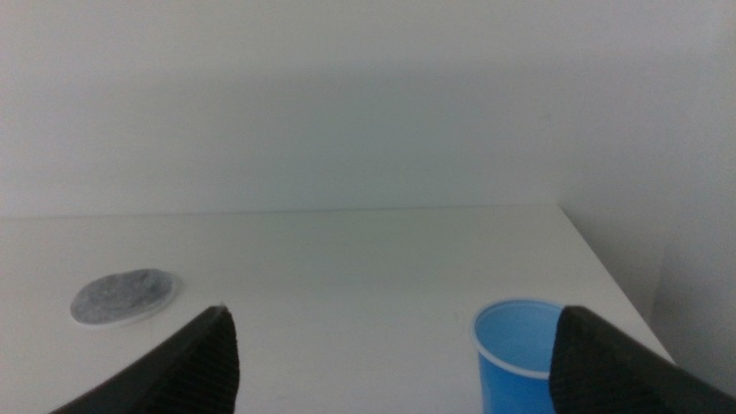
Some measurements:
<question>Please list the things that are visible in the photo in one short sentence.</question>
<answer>A blue cup, a grey rounded object, a pale surface, plain walls and two dark gripper fingers are visible.</answer>
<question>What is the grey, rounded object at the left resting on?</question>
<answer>The pale, flat surface</answer>
<question>Relative move from jaws to the cup at (520, 353)? Spell it out.</question>
<answer>Right by nine centimetres, down by twelve centimetres, forward by seventeen centimetres</answer>
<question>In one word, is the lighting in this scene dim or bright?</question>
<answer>Dim</answer>
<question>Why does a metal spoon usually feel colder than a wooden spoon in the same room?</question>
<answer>Metal conducts heat away from the hand more quickly than wood does.</answer>
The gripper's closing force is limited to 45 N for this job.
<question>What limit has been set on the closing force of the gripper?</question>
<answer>45 N</answer>
